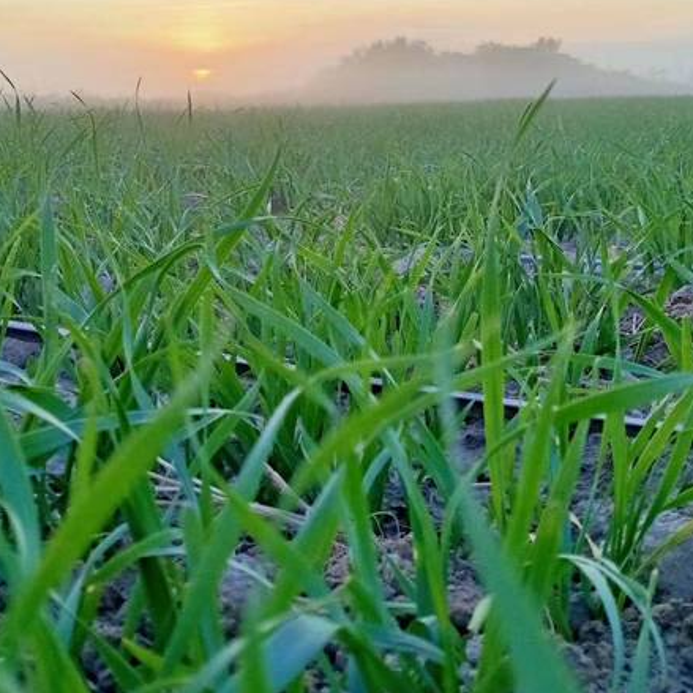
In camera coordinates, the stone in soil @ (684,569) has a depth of 134.3 centimeters.
